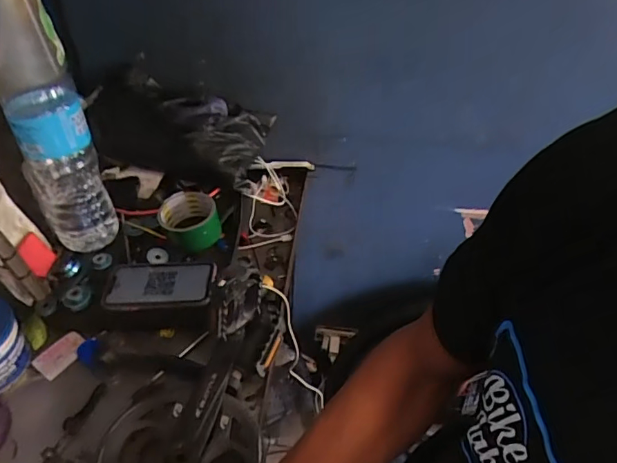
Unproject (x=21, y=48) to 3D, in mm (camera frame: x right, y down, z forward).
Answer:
(-212, -135, 361)

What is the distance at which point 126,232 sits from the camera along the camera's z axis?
0.785 metres

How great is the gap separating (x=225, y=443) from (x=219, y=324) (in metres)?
0.137

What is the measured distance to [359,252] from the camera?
112.0 cm

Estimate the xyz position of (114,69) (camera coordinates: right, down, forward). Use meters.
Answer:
(-0.338, -0.282, 0.849)

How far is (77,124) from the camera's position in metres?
0.633

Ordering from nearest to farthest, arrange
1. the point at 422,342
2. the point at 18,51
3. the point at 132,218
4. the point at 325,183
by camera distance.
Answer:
the point at 18,51
the point at 422,342
the point at 132,218
the point at 325,183

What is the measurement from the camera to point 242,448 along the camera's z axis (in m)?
0.559

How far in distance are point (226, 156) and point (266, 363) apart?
0.349m

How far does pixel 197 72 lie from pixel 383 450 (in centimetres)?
71.5

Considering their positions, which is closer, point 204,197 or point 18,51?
point 18,51

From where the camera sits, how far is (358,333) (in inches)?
51.77

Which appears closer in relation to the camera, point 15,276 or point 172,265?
point 15,276

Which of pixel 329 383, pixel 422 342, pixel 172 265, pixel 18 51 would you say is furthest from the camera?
pixel 329 383

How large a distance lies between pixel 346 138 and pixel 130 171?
395 mm

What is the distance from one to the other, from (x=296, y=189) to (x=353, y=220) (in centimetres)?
16.7

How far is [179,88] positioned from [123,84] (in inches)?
3.81

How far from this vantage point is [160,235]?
77.2 centimetres

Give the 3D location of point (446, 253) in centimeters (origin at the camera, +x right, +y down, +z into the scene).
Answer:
(31.8, 5.0, 112.2)

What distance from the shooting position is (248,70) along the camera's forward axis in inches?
36.04

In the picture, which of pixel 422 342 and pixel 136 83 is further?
pixel 136 83

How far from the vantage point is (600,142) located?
0.279 meters

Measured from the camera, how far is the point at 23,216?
0.689 meters
